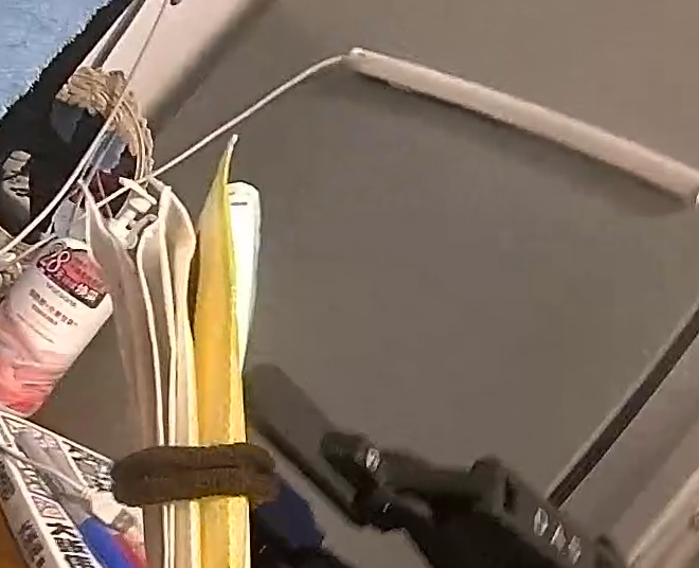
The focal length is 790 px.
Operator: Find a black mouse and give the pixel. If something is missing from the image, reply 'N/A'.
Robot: N/A
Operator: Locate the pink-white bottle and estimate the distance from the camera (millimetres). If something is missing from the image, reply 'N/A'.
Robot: (45, 334), 542 mm
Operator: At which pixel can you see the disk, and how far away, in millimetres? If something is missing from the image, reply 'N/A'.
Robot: N/A
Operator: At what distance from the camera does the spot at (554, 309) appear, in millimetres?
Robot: 491
